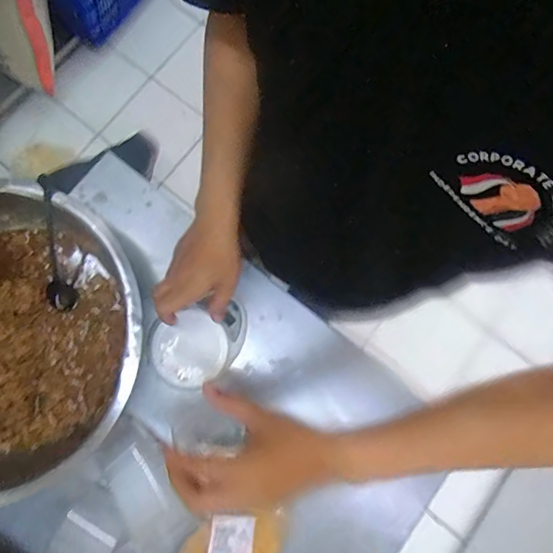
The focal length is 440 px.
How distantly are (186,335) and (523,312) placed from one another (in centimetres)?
44.4

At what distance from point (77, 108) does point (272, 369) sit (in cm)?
124.2

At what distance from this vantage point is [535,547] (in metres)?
1.425

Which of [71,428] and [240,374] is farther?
[240,374]

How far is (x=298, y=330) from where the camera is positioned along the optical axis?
0.672 metres

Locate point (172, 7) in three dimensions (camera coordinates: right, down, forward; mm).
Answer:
(-387, -993, 1504)

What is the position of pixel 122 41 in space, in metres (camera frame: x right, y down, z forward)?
(-0.551, -0.833, 1.431)

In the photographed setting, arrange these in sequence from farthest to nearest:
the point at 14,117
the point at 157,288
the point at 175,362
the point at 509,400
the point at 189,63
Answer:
the point at 189,63 > the point at 14,117 > the point at 175,362 > the point at 157,288 > the point at 509,400

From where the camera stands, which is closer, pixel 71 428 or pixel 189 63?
pixel 71 428

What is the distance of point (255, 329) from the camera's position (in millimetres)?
668

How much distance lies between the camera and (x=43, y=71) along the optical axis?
51.77 inches

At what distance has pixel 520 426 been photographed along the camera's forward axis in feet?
1.350

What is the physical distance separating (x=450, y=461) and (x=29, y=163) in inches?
57.54

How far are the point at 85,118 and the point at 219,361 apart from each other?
1.204m

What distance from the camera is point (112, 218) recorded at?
25.13 inches

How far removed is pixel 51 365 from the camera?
1.897 feet

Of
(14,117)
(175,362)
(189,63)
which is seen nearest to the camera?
(175,362)

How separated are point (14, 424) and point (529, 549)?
4.898 ft

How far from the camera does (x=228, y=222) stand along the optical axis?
1.596 feet

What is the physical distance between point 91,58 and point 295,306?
127.0cm

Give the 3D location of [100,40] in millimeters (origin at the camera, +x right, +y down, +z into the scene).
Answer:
(-616, -821, 1397)

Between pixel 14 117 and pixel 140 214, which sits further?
pixel 14 117

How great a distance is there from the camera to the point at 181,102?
1651 millimetres
